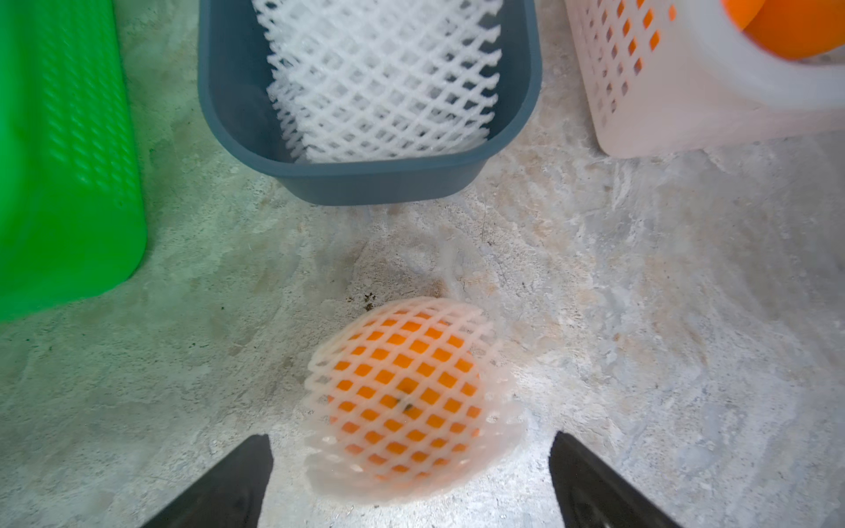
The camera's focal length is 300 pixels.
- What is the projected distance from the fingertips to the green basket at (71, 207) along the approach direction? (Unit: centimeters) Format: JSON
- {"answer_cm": 7.3}
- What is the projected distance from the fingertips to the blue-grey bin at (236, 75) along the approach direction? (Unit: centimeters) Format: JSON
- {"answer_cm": 12.3}
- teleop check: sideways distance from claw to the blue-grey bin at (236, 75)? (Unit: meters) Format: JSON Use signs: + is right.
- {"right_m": -0.093}
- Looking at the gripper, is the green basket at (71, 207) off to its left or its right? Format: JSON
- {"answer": "left"}
